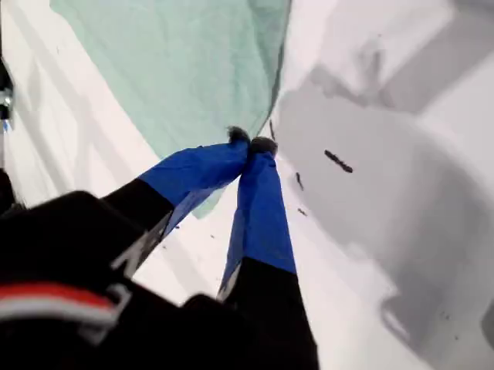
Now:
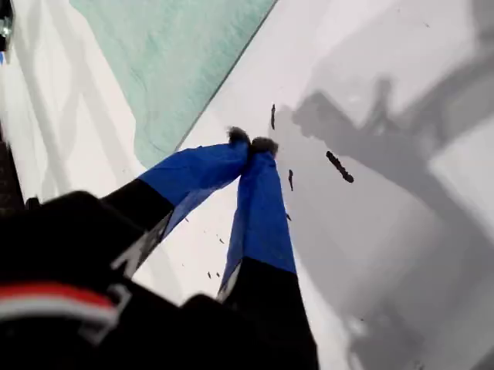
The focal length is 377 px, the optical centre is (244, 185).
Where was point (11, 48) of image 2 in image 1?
[15, 114]
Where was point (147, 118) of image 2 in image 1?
[161, 145]
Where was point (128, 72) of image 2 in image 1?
[135, 108]
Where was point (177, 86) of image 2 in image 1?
[185, 110]
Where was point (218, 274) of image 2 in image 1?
hidden
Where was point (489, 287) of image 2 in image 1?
out of view
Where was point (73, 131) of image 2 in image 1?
[89, 176]
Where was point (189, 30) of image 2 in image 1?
[187, 59]
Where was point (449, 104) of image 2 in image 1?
[428, 69]
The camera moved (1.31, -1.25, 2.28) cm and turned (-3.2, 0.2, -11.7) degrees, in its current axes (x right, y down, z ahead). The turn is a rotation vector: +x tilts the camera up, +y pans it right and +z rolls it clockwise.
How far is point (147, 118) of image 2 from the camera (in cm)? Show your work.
In image 1: (161, 145)
Lens distortion: small
Corrected for the turn = (161, 145) rotated by (3.2, -0.2, 11.7) degrees = (171, 107)
Disparity in x = 171 - 147 = 24 px
Pixels from centre = 171 - 244 = -73 px
Depth = (focal length * move right - pixels from centre * move ahead) / disparity = (377 * 1.31 - (-73) * 2.28) / 24 = (493.87 - (-166.44)) / 24 = 660.31 / 24 = 27.5 cm
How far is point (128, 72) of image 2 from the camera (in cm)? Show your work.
In image 1: (135, 108)
Lens distortion: small
Corrected for the turn = (135, 108) rotated by (3.2, -0.2, 11.7) degrees = (152, 65)
Disparity in x = 152 - 128 = 24 px
Pixels from centre = 152 - 244 = -92 px
Depth = (focal length * move right - pixels from centre * move ahead) / disparity = (377 * 1.31 - (-92) * 2.28) / 24 = (493.87 - (-209.76)) / 24 = 703.63 / 24 = 29.3 cm
